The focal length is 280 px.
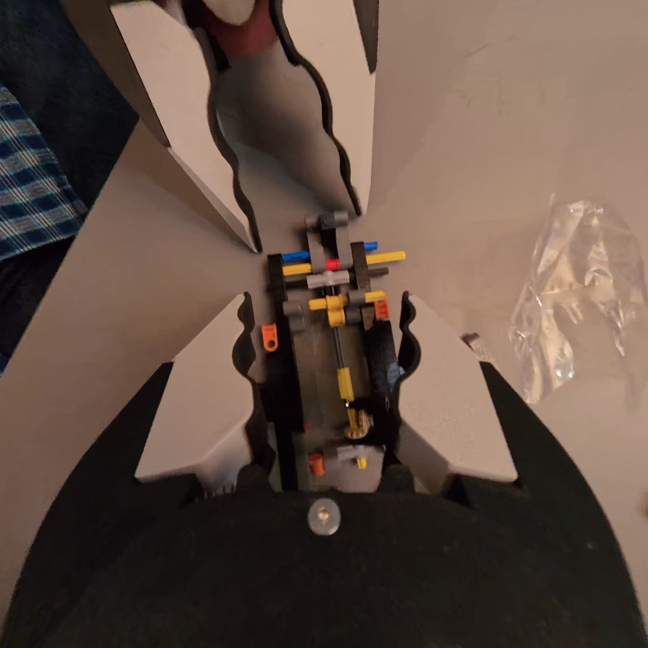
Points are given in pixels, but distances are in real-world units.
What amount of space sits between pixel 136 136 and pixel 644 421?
1.144 feet

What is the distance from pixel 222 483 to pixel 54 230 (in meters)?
0.279

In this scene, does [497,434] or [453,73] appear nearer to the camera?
[497,434]

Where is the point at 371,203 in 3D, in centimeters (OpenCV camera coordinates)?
(3.0, -7.5, 17.4)

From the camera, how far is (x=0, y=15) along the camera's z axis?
19.8 cm

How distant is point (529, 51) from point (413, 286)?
174 mm

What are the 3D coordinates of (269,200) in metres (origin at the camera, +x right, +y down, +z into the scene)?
(-0.034, -0.078, 0.175)

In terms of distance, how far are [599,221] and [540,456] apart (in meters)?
0.184

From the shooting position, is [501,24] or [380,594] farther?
[501,24]

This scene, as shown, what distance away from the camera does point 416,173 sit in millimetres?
175

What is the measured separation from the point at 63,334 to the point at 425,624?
0.217 meters

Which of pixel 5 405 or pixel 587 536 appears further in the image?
pixel 5 405

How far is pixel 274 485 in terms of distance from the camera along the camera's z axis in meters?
0.161

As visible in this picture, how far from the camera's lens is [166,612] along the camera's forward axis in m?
0.040

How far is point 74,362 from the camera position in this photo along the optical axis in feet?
0.555

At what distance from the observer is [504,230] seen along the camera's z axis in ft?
0.558

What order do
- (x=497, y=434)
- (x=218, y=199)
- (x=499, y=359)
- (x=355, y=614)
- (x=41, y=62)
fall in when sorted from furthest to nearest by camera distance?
(x=41, y=62)
(x=499, y=359)
(x=218, y=199)
(x=497, y=434)
(x=355, y=614)

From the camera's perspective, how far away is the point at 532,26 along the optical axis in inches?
7.11

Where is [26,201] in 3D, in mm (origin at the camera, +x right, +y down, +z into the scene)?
(-229, -96, 220)

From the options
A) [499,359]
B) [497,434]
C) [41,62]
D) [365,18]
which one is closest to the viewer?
[497,434]

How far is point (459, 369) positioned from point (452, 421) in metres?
0.021

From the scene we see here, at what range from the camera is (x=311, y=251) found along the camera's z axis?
0.540ft

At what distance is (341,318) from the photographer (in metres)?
0.156
